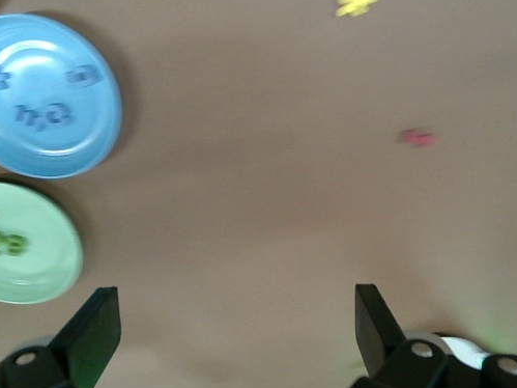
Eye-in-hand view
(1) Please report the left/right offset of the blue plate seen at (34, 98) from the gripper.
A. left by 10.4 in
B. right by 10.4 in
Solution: A.
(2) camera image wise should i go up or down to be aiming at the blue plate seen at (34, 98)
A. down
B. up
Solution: B.
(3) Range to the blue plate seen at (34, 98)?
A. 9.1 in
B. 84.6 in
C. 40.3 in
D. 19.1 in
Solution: D.
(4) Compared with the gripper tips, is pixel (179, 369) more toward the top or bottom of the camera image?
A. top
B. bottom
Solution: B.
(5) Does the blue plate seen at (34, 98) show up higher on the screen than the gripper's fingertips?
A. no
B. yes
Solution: B.
